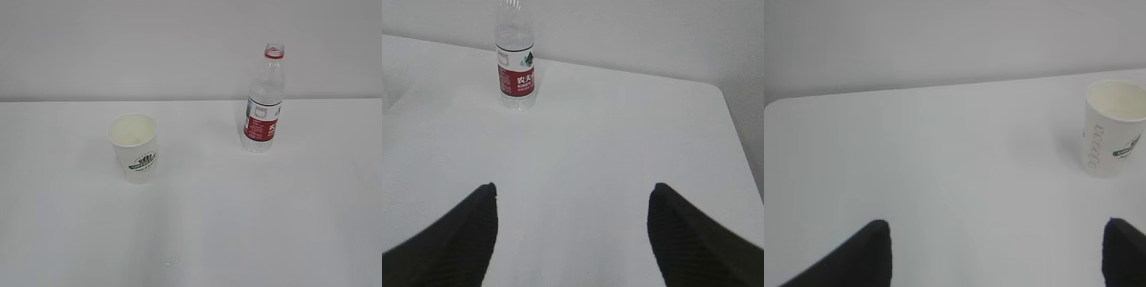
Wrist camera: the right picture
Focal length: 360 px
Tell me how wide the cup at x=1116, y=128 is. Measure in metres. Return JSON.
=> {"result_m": 0.076}
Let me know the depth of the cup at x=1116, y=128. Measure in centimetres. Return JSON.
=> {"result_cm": 43.9}
